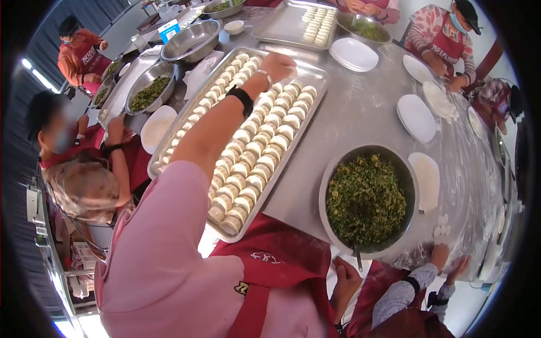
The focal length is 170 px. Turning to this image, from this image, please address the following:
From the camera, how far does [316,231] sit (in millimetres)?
422

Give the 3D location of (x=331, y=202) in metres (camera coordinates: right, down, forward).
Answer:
(0.152, 0.093, 0.370)

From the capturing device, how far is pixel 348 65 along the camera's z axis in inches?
20.38

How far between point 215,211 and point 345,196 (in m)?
0.335

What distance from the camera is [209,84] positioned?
571 millimetres

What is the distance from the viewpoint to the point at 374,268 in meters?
0.462

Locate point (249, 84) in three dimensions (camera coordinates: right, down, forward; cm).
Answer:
(-3.2, -15.2, 31.3)

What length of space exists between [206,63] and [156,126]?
316 mm

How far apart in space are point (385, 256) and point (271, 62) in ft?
2.034

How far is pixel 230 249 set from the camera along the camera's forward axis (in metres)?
0.428

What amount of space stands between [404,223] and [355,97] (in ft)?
1.416

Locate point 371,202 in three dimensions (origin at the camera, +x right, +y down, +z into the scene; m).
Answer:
(0.257, 0.098, 0.356)

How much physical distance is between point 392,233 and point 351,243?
12.2 centimetres

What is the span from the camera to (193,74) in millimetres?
590

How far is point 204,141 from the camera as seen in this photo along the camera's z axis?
0.758 ft

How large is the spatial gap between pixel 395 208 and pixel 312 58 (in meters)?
0.616

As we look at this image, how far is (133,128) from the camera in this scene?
2.106 ft

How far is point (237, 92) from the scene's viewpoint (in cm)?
29.4
